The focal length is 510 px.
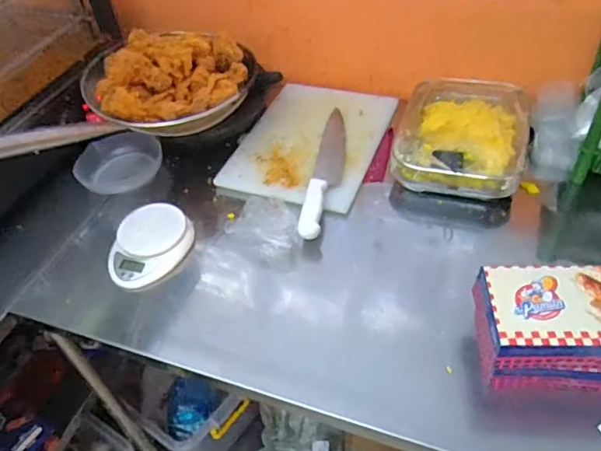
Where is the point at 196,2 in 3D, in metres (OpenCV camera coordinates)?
(-0.220, -0.471, 1.072)

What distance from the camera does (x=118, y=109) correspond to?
835 mm

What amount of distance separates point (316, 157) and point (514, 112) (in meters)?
0.36

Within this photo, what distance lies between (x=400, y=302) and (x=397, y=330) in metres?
0.09

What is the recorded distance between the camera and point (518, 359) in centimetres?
55.1

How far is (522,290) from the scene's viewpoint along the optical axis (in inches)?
22.74

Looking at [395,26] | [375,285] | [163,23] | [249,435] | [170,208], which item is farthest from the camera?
[375,285]

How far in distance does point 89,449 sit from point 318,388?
28.42 inches

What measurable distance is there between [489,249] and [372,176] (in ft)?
1.48

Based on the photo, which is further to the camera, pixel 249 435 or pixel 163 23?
pixel 249 435

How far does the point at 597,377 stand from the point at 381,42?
71.0cm

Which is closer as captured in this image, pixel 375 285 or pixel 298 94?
pixel 298 94

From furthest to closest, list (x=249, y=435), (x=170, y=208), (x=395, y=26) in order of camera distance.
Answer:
(x=249, y=435) > (x=395, y=26) > (x=170, y=208)

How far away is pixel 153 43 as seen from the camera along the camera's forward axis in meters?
0.86

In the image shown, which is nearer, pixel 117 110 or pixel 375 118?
pixel 117 110

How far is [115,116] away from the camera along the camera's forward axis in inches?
33.02

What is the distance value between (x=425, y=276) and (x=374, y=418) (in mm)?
497

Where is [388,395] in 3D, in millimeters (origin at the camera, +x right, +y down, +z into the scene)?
(261, 504, 1506)

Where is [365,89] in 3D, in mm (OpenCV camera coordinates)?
(139, -293, 1090)

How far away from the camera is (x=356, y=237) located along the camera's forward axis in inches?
57.21

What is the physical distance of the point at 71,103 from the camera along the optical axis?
938 mm

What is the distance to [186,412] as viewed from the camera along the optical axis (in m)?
1.15

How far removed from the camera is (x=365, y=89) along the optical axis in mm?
1090
